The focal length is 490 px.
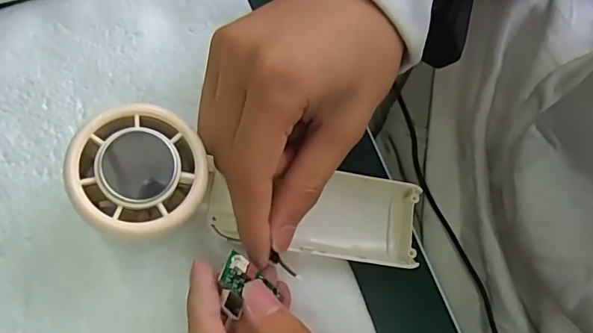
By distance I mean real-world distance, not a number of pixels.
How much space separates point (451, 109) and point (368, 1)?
196mm

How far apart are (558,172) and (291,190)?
0.17m

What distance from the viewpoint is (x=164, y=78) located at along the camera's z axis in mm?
269

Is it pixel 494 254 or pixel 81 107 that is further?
pixel 494 254

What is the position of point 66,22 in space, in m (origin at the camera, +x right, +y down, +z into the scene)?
(-0.129, -0.081, 0.276)

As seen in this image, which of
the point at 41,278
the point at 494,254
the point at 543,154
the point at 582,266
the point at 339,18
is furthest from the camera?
the point at 494,254

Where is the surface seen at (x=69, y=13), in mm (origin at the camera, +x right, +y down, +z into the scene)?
(-128, -86, 277)

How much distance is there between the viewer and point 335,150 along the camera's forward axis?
21.8 cm

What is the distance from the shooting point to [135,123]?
0.660 ft

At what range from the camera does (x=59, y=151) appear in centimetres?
25.7

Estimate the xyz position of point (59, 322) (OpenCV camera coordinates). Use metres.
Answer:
(-0.114, 0.075, 0.235)

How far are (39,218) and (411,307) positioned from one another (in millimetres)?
196

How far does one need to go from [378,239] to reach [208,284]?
0.302 feet

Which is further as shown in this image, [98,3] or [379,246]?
[98,3]

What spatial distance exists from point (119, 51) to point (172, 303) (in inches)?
5.51

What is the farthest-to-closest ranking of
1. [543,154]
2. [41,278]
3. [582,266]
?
[543,154]
[582,266]
[41,278]

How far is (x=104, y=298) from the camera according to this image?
0.781 ft

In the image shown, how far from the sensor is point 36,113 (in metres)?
0.26

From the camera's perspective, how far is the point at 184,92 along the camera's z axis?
0.27 metres

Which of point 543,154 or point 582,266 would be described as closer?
point 582,266

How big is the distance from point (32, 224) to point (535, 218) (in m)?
0.28

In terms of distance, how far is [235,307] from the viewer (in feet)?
0.70

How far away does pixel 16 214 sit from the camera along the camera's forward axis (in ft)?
0.81
